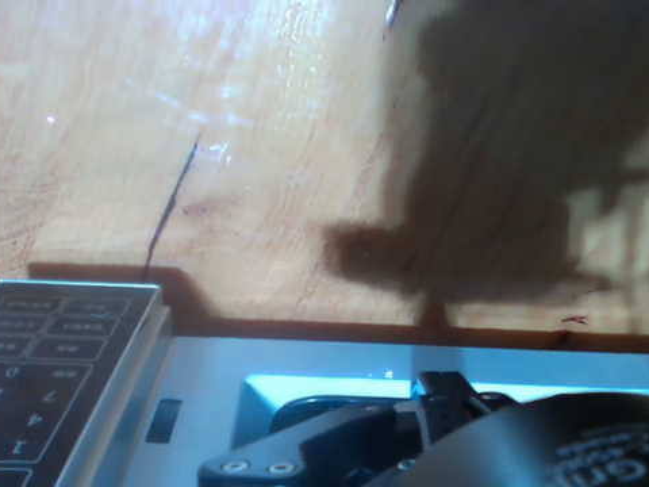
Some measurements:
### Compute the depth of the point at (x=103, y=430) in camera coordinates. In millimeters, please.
It's roughly 218 mm from the lens.

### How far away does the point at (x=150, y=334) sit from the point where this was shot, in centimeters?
The depth is 27.7 cm.

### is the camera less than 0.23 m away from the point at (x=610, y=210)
no

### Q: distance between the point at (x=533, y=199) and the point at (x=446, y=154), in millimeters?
I get 54 mm.

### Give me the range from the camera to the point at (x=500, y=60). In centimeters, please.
It's about 29.0 cm away.

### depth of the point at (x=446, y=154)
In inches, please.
About 12.1 in from the camera.

